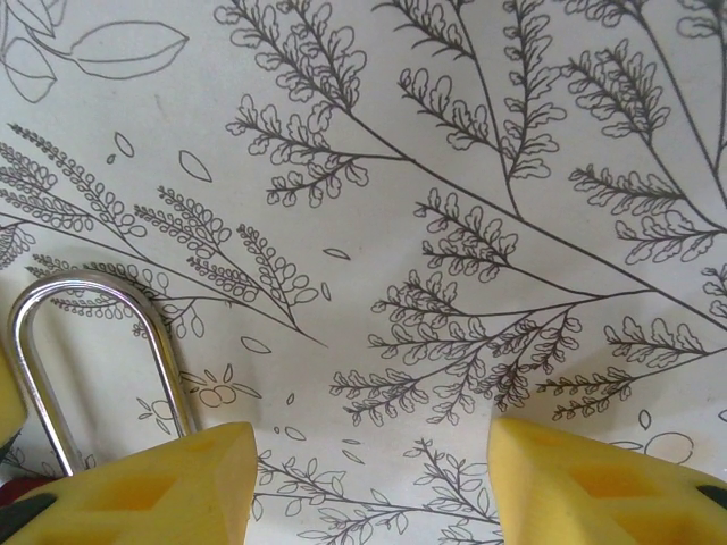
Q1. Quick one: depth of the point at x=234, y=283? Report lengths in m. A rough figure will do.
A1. Depth: 0.09 meters.

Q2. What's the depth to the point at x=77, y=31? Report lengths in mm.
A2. The point at x=77, y=31 sits about 71 millimeters away.

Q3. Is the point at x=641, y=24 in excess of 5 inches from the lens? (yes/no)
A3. no

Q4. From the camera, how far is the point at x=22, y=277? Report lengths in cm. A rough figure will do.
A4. About 9 centimeters from the camera.

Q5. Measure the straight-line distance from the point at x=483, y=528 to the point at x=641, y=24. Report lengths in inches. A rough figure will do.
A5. Around 4 inches, point to point.

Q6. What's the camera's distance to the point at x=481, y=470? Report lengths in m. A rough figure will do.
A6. Roughly 0.10 meters.

